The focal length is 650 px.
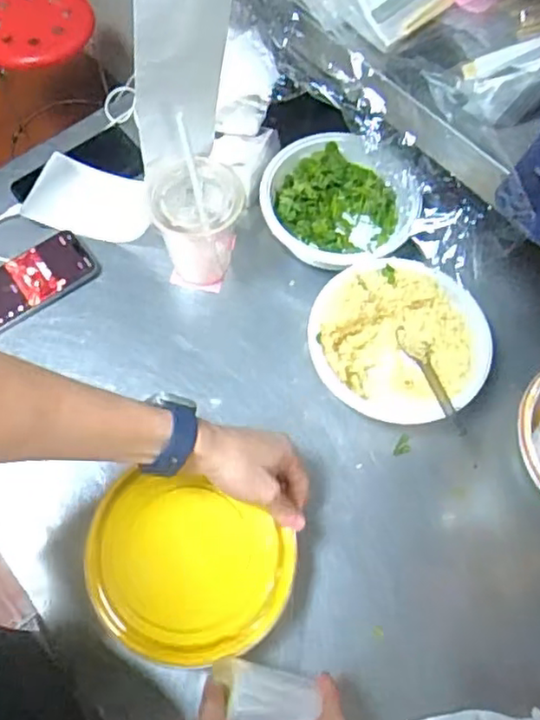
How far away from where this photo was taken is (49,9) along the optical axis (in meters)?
1.419

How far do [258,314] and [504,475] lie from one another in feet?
0.972

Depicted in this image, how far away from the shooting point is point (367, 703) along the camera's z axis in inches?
22.15

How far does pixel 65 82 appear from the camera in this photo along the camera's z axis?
184.4cm

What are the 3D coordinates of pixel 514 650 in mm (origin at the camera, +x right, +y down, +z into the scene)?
(211, 251, 592)

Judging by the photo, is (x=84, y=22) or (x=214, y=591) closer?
(x=214, y=591)

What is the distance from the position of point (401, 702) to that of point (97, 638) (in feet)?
0.870

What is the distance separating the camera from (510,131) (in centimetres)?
51.7

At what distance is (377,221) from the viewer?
754 mm

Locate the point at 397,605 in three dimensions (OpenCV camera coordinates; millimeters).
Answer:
(112, 217, 597)

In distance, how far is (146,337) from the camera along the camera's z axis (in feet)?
2.275

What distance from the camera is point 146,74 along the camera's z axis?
555mm

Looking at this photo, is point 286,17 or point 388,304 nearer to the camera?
point 286,17

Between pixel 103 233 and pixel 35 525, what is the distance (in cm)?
33.0

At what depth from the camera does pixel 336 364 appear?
641 mm

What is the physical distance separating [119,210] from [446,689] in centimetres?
58.0

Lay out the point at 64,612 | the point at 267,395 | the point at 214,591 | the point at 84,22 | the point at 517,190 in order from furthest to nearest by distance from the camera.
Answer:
the point at 84,22 > the point at 267,395 > the point at 64,612 > the point at 214,591 > the point at 517,190

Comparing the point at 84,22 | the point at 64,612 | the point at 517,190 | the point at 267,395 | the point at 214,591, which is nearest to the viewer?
the point at 517,190

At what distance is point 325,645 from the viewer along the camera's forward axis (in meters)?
0.574

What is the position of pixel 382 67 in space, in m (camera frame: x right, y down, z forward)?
(0.093, -0.243, 0.528)

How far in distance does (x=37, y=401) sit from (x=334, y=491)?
1.045 ft

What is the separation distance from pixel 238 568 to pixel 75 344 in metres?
0.304
